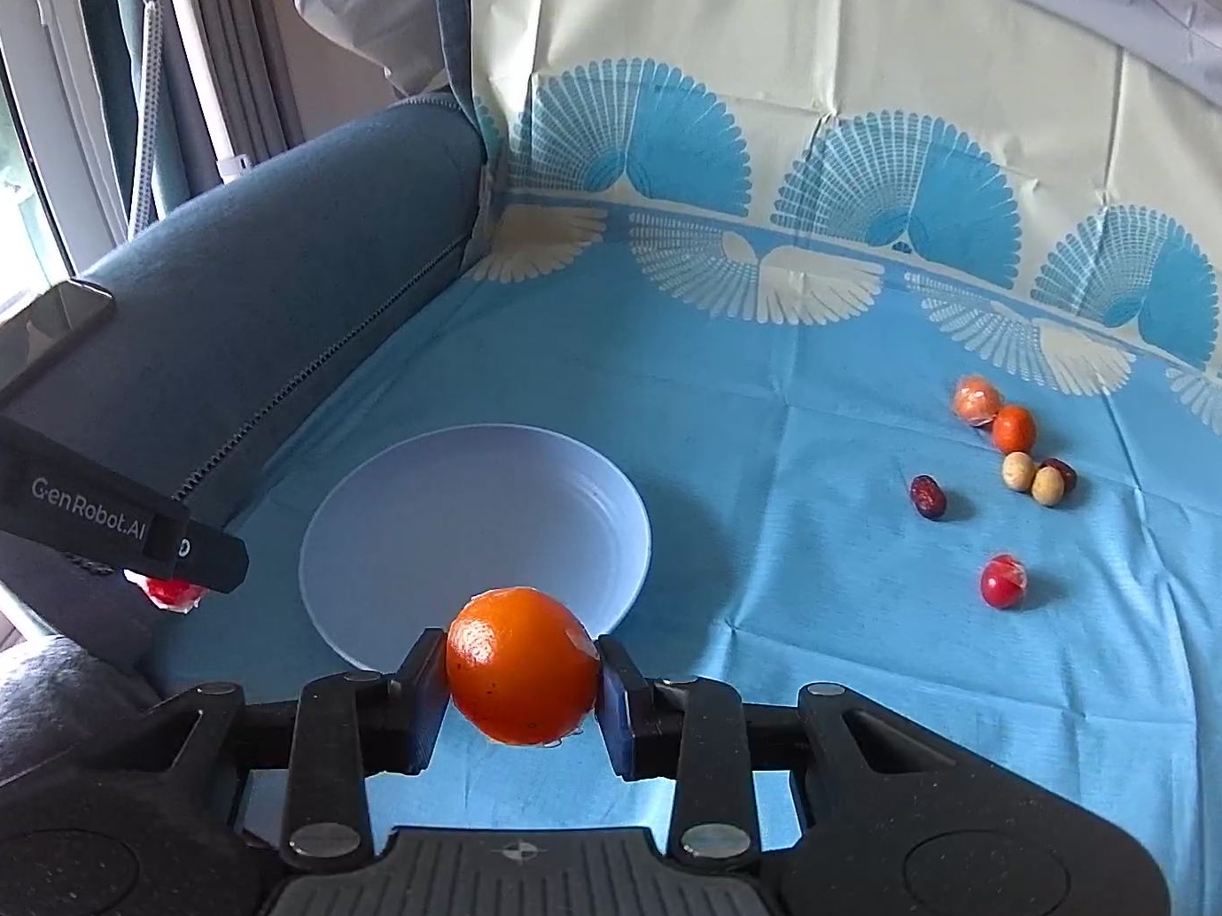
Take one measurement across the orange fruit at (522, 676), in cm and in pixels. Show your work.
Physical size ≈ 3.2 cm
Edge pixels: (522, 587), (522, 744)
Apparent size = 744 - 587 = 157 px
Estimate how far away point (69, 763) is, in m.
0.064
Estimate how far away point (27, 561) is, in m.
0.285
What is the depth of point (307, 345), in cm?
48.7
